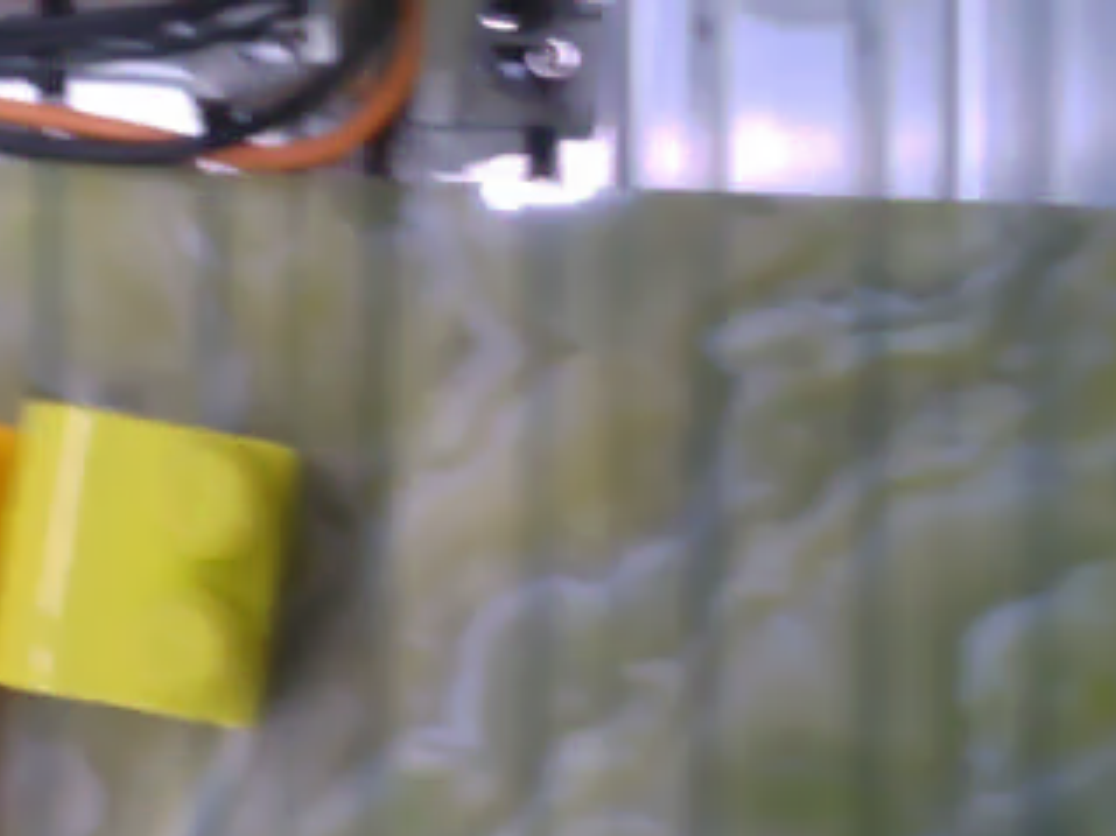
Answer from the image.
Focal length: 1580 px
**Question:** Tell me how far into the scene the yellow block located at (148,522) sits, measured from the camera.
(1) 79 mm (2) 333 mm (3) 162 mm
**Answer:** (2) 333 mm

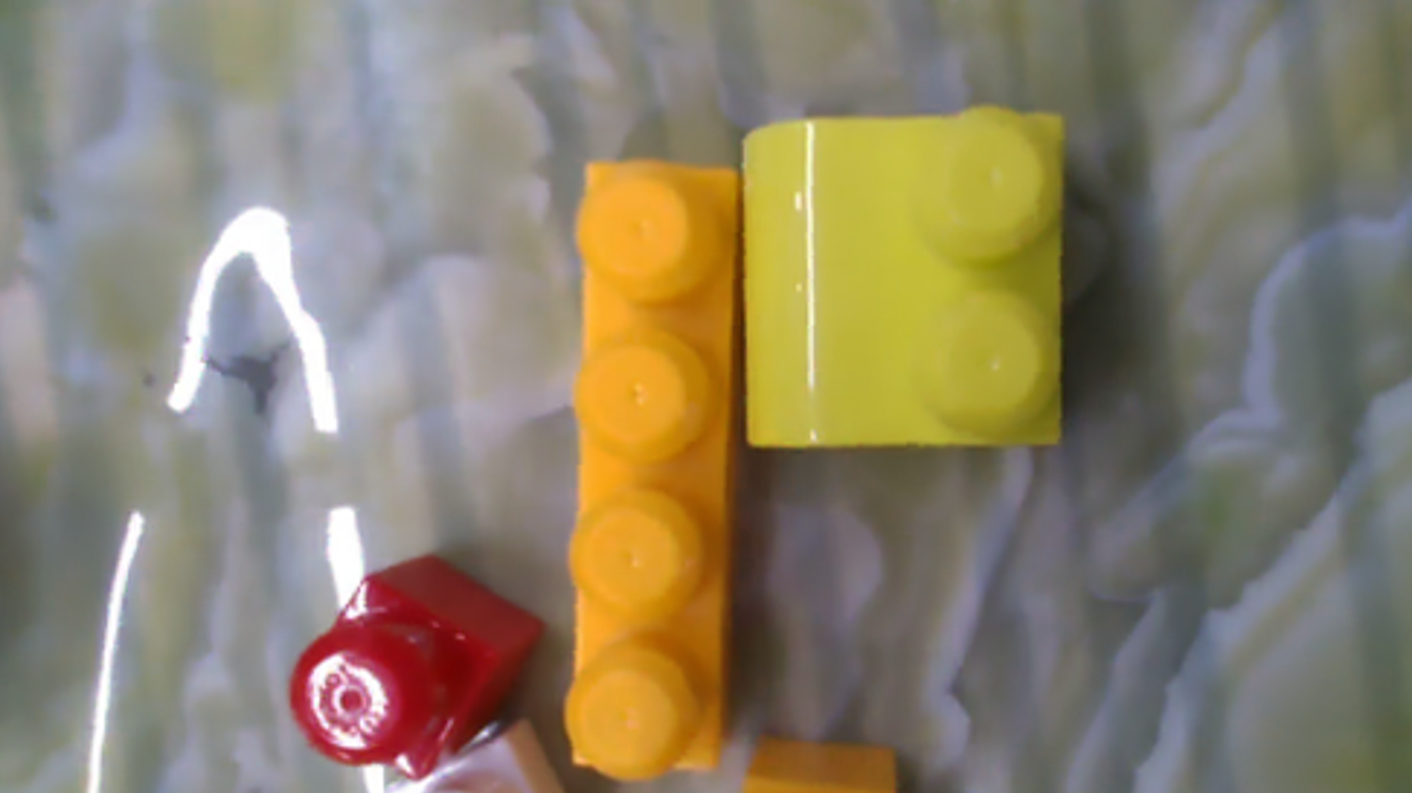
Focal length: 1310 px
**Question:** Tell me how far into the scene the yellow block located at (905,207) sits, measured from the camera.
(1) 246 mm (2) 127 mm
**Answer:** (1) 246 mm

